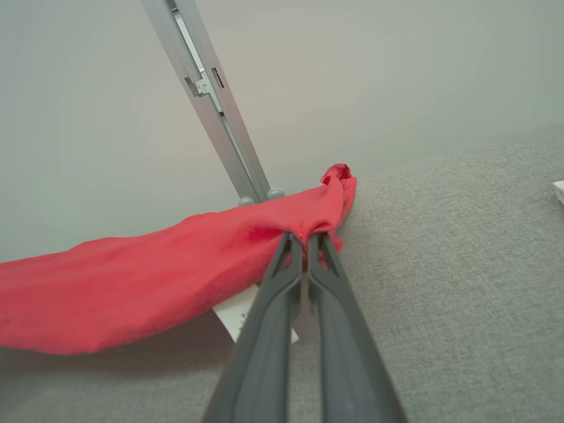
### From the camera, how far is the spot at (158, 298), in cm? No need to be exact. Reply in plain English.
Around 16 cm.

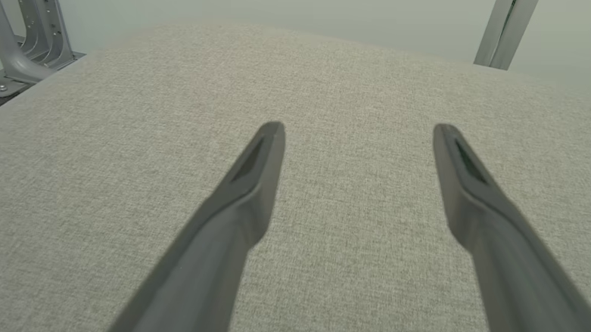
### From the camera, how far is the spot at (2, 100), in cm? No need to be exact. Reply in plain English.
Around 87 cm.

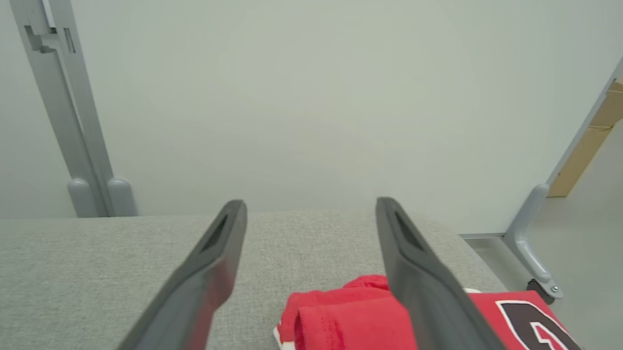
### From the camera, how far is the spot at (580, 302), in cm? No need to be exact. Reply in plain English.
Around 95 cm.

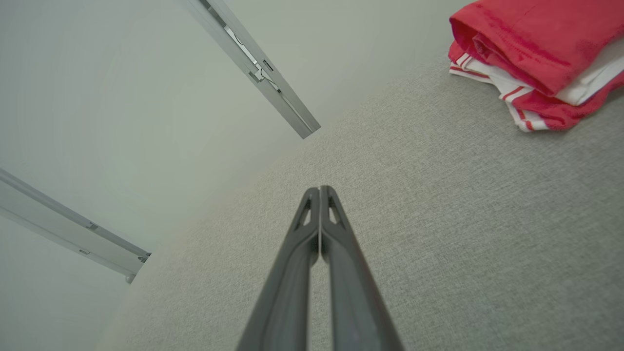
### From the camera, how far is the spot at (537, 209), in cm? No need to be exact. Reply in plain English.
Around 15 cm.

